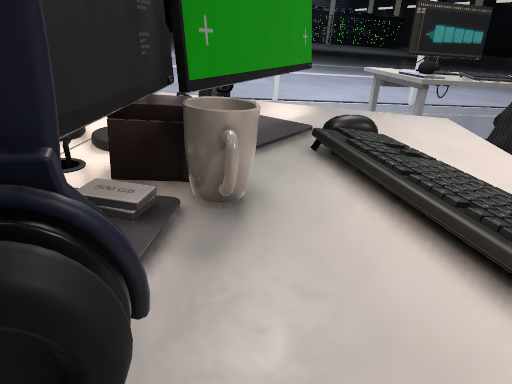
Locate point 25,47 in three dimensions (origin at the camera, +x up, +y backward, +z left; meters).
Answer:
(0.039, -0.106, 0.063)

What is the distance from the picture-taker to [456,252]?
34.5 centimetres

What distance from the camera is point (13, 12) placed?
0.10 meters

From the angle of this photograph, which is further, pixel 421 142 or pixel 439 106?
pixel 439 106

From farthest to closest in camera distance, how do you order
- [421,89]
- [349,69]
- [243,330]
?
1. [349,69]
2. [421,89]
3. [243,330]

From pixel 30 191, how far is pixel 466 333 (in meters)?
0.26

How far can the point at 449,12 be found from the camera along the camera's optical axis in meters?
2.32

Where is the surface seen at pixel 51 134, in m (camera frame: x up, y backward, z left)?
(0.017, -0.117, 0.061)

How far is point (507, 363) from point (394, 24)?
32.85m

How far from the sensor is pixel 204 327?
0.776 feet

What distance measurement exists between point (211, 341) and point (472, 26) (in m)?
2.77

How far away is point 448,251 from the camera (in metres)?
0.35

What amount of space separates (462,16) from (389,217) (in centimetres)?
248.8

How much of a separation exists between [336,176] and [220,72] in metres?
0.20

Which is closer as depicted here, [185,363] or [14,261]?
[14,261]

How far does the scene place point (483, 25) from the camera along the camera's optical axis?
239.6 centimetres

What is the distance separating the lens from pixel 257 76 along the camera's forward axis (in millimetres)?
606

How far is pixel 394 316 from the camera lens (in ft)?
0.85

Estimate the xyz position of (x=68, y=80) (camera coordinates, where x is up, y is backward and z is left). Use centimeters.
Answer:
(7.1, -24.9, 12.0)

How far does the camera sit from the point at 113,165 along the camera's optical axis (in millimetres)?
436

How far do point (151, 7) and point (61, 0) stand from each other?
18.8cm

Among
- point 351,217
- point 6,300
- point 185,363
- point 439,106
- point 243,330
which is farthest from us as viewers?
point 439,106

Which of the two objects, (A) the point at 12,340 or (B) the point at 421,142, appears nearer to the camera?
(A) the point at 12,340
